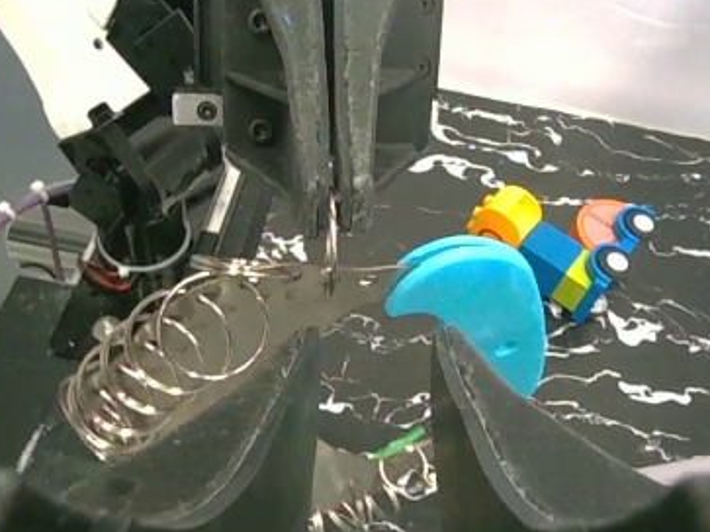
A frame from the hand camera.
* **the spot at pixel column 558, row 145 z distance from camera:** 69 centimetres.
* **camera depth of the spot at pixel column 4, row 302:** 53 centimetres.
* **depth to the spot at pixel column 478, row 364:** 12 centimetres.
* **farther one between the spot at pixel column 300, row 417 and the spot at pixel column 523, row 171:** The spot at pixel column 523, row 171.
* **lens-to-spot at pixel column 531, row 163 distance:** 67 centimetres.
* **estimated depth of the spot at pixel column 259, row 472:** 8 centimetres.
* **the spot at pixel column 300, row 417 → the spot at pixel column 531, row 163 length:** 59 centimetres.
